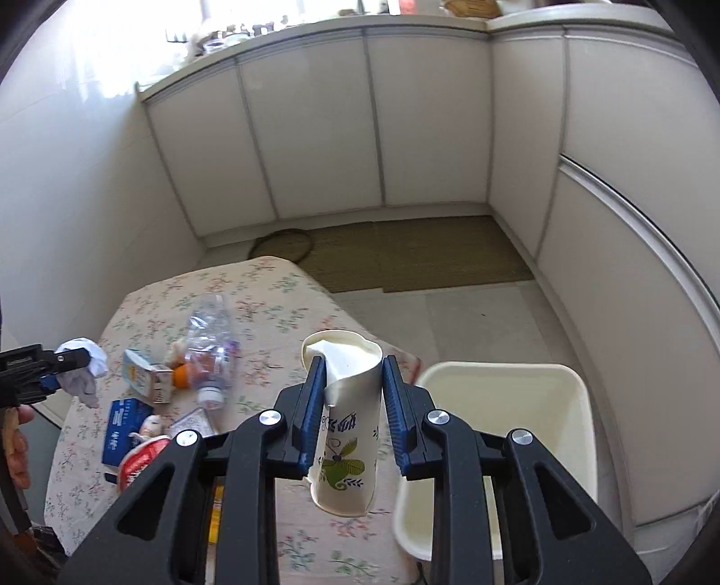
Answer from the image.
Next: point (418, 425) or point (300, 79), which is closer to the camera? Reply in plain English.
Measured from the camera, the closer of point (418, 425) and point (300, 79) is point (418, 425).

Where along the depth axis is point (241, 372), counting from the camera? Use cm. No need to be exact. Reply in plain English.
Along the camera's viewing axis, point (241, 372) is 34 cm out.

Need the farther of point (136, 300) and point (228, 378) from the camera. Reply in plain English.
Comparing how far point (136, 300) and point (228, 378) are from the camera, the farther is point (136, 300).

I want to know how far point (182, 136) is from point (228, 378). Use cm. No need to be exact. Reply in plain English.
The straight-line distance between point (182, 136) and point (228, 378) is 93 cm.

